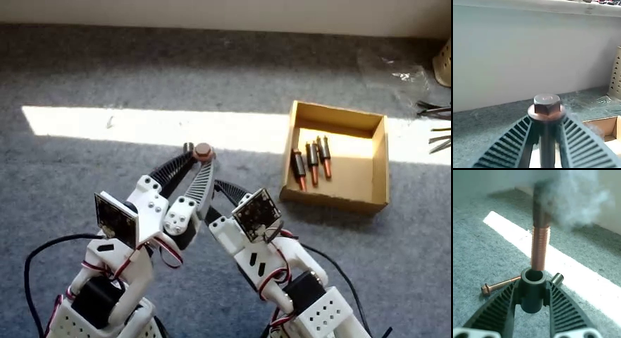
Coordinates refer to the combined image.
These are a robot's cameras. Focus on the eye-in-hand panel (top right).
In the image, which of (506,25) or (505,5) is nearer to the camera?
(505,5)

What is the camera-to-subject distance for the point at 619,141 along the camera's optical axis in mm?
430

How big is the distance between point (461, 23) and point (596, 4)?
0.346 meters

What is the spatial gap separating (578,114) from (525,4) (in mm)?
293

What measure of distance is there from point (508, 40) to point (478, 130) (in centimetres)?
21.3

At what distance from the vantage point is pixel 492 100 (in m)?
0.539

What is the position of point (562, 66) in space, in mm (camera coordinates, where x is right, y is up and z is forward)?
(74, 52, 600)

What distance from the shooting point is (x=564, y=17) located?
0.541m

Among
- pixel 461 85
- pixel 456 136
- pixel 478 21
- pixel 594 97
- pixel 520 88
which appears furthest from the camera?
pixel 594 97

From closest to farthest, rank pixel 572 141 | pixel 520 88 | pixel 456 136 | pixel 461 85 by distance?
pixel 572 141, pixel 456 136, pixel 461 85, pixel 520 88

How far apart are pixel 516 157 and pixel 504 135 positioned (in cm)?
1.9

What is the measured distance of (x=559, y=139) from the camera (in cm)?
11.0

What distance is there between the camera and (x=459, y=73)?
478 mm

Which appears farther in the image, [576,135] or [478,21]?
[478,21]

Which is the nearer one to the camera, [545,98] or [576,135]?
[576,135]

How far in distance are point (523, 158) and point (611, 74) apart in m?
0.583

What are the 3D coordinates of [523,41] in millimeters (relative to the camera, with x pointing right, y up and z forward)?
(-33, 105, 517)

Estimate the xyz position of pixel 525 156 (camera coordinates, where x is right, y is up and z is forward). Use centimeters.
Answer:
(-0.5, -3.5, 10.2)

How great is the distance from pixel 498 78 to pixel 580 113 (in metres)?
0.226

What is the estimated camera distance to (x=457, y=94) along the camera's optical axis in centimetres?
49.4

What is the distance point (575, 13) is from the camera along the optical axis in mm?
529

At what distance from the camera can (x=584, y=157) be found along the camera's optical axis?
0.290ft

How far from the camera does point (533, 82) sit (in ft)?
1.885
